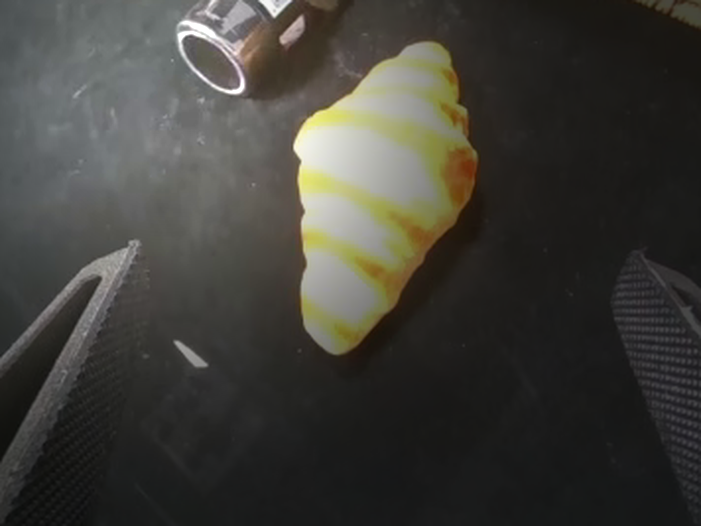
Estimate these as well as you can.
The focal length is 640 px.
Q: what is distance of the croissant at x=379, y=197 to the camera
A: ~27.4 cm
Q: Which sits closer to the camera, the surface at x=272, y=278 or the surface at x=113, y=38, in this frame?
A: the surface at x=272, y=278
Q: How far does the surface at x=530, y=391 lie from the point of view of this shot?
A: ~27.3 cm
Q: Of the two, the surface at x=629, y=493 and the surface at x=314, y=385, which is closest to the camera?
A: the surface at x=629, y=493
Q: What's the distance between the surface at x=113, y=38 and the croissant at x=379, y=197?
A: ~22.5 cm
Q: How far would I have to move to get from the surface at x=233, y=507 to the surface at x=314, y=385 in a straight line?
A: ~6.7 cm
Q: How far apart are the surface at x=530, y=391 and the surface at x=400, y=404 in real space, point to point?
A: ~5.6 cm
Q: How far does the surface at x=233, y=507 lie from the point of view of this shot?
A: ~28.6 cm
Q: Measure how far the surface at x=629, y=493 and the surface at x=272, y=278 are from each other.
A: ~18.4 cm
